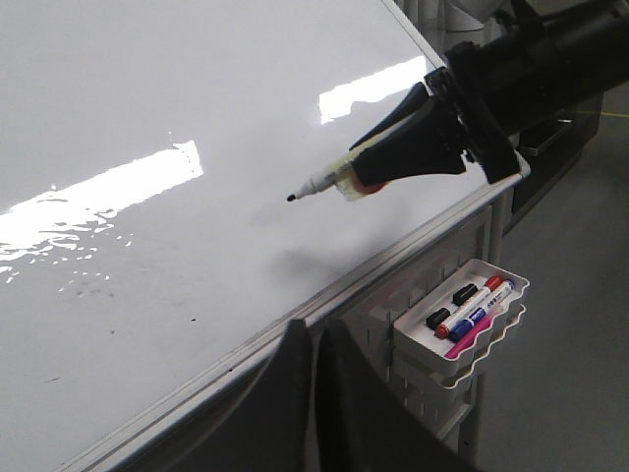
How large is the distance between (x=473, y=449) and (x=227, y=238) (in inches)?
30.42

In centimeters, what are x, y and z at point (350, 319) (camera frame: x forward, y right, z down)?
(51.0, 3.7, 10.8)

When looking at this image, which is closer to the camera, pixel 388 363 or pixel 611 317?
pixel 388 363

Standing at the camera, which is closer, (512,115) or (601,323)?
(512,115)

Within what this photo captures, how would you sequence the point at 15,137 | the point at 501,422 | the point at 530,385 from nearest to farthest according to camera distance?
the point at 15,137
the point at 501,422
the point at 530,385

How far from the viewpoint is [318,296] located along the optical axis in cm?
39.7

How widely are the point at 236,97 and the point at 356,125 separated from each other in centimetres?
13.2

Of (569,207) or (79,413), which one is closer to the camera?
(79,413)

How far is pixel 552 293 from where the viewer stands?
174.9cm

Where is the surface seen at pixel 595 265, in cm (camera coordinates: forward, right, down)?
(187.8, 107.4, 18.6)

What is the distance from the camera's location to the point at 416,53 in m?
0.62

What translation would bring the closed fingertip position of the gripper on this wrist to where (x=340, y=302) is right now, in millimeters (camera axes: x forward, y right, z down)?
(282, 21, 38)

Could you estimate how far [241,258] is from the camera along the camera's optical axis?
382mm

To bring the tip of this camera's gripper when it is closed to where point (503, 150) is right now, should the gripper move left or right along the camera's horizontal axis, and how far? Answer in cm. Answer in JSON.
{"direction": "right", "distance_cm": 10.5}

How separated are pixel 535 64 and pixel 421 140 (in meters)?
0.08

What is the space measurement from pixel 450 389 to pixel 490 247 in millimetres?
238

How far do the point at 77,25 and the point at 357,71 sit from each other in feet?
0.93

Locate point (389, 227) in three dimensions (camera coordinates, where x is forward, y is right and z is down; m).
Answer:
(0.469, 0.072, 0.011)

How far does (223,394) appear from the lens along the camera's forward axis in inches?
13.04

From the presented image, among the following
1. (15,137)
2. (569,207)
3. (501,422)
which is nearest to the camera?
(15,137)

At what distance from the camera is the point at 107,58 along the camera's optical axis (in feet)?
1.32

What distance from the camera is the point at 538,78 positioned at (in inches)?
11.45

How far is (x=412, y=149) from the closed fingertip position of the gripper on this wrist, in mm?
225

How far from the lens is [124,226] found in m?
0.35

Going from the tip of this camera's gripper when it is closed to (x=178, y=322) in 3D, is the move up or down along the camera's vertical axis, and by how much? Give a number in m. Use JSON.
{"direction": "down", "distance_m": 0.040}

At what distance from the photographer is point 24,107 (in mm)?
352

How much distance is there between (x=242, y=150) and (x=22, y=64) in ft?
0.58
